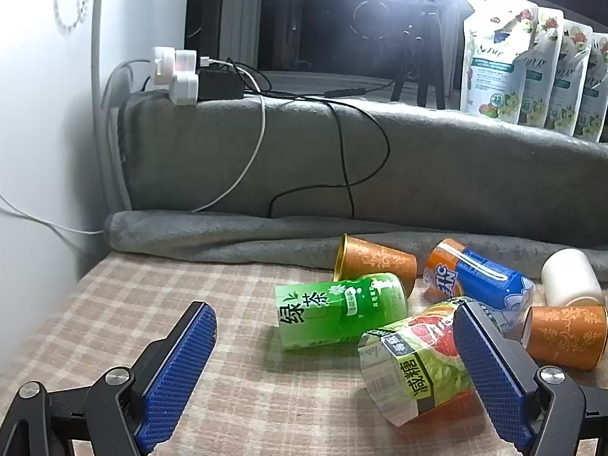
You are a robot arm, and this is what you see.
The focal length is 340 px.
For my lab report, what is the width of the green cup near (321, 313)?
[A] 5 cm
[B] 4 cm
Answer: A
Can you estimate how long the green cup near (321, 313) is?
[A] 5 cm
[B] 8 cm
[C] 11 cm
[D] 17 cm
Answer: C
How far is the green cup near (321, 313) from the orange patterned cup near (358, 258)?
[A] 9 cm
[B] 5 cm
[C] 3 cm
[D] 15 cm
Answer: A
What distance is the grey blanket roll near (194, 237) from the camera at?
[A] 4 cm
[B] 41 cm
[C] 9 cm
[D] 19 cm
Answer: B
